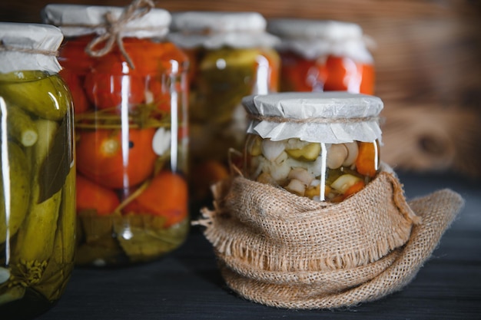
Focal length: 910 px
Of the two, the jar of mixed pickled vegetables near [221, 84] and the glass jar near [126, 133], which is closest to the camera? glass jar
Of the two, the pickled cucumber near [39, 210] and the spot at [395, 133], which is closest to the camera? pickled cucumber near [39, 210]
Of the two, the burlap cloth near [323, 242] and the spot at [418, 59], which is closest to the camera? burlap cloth near [323, 242]
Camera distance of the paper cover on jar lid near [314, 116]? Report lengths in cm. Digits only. 61.7
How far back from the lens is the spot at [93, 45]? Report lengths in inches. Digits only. 26.2
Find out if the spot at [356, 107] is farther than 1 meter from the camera no
